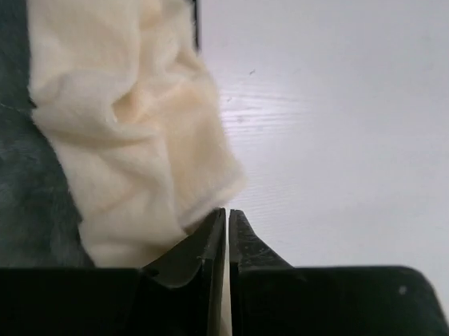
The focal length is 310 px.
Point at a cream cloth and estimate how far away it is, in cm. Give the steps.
Position in the image: (124, 92)
Endpoints: (47, 137), (214, 86)
Span in the image = √((214 − 47)² + (137 − 86)²) = 175 px
Actual span ≈ 8.1 cm
Distance from the camera = focal length × actual span ÷ span in the image = 310 × 8.1 ÷ 175 = 14.3 cm
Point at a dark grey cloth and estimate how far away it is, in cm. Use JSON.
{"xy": [30, 215], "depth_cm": 19.8}
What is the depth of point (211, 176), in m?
0.15
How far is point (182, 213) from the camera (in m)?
0.14
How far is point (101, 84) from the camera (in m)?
0.13
